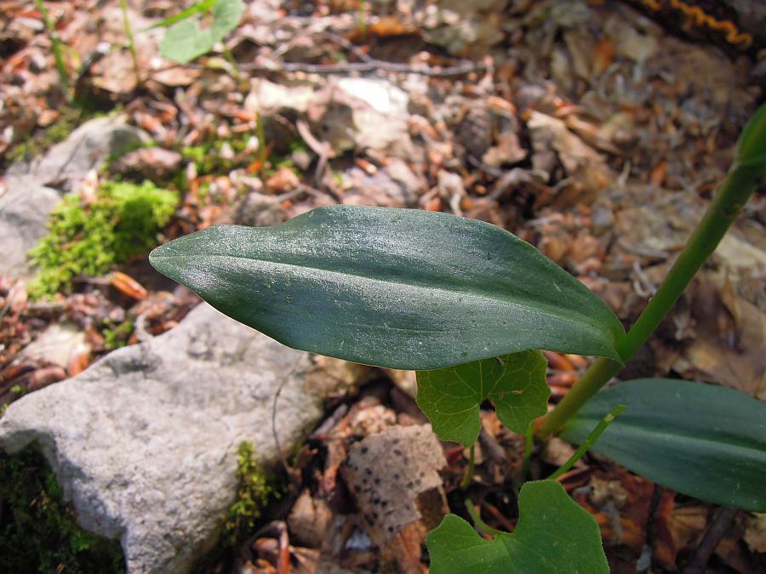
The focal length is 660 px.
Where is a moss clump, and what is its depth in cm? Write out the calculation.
Location: (100, 232)
Edges: (29, 287), (174, 191)
Size in the image = √((174 − 29)² + (287 − 191)²) = 174 px
Real size ≈ 6.8 cm
Depth = focal length × real size / size in the image = 660 × 6.8 / 174 = 25.8 cm
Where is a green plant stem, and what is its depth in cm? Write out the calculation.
Location: (588, 441)
Edges: (552, 480), (622, 405)
Size in the image = √((622 − 552)² + (480 − 405)²) = 103 px
Real size ≈ 2.6 cm
Depth = focal length × real size / size in the image = 660 × 2.6 / 103 = 16.7 cm
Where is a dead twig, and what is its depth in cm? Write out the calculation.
Location: (349, 69)
Edges: (155, 71), (484, 69)
Size in the image = √((484 − 155)² + (71 − 69)²) = 329 px
Real size ≈ 16.4 cm
Depth = focal length × real size / size in the image = 660 × 16.4 / 329 = 32.9 cm
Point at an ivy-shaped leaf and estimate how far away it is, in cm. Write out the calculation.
Location: (481, 385)
Edges: (421, 407), (545, 382)
Size in the image = √((545 − 421)² + (407 − 382)²) = 126 px
Real size ≈ 3.2 cm
Depth = focal length × real size / size in the image = 660 × 3.2 / 126 = 16.8 cm
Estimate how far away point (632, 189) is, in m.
0.294
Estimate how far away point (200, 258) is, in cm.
15.4
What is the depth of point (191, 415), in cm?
20.1
